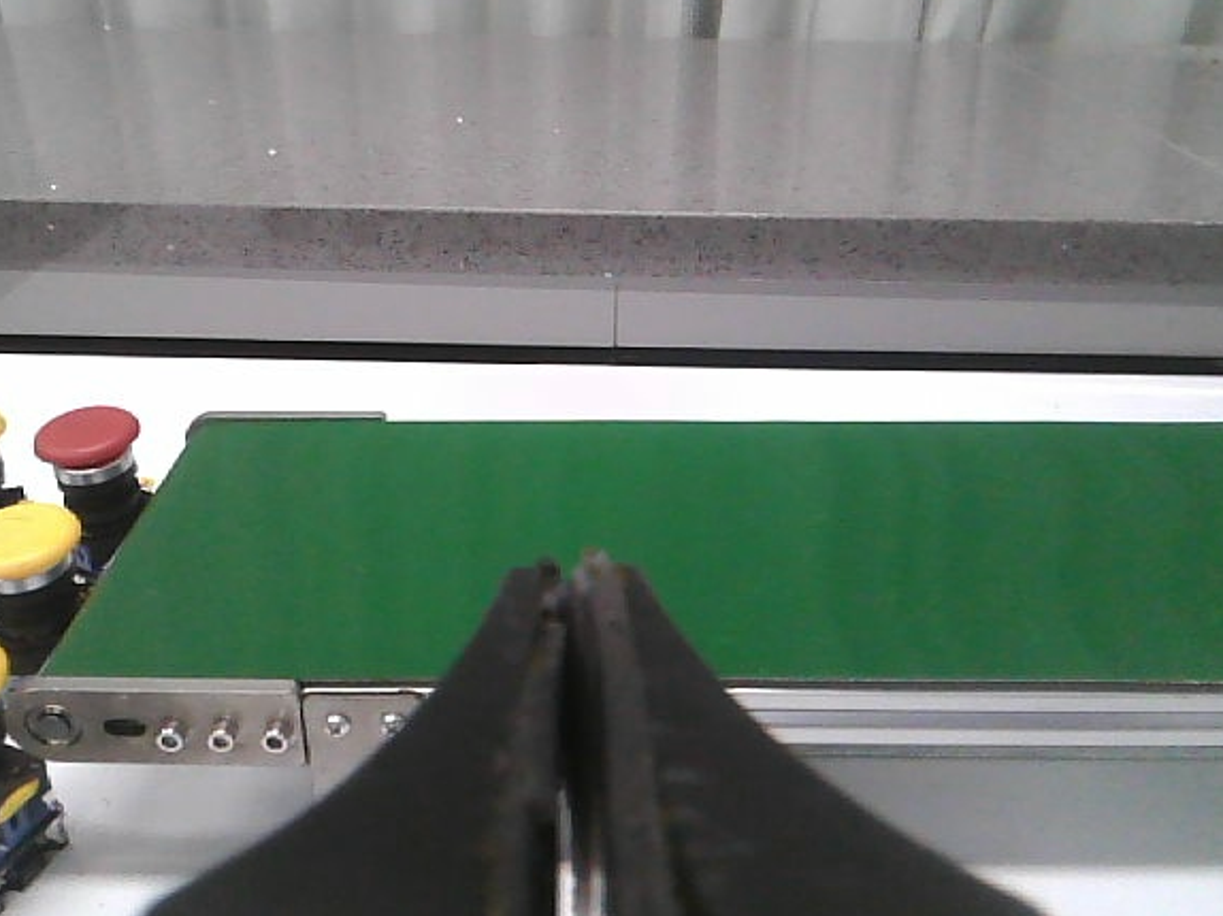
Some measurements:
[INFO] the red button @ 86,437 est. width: 3.5 cm
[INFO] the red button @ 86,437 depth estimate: 39.7 cm
